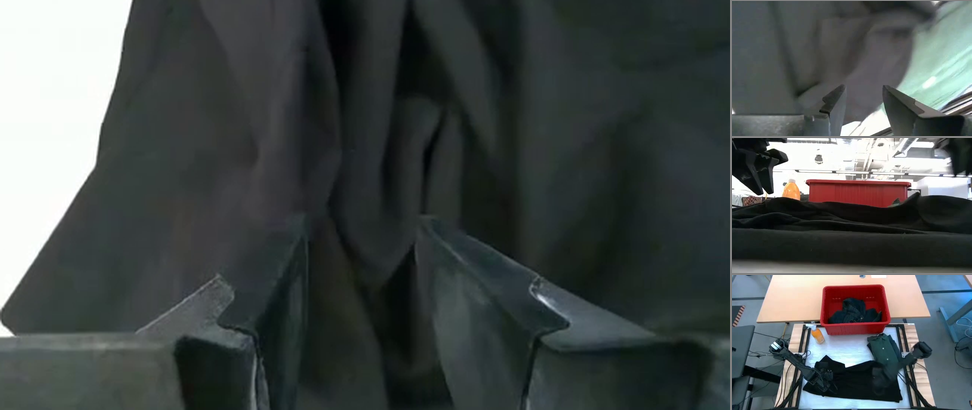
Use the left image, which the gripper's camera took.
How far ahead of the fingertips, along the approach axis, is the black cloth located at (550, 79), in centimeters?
Roughly 5.5 cm ahead of the tips.
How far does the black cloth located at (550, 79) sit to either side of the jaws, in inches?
It comes to 2.5 in right.
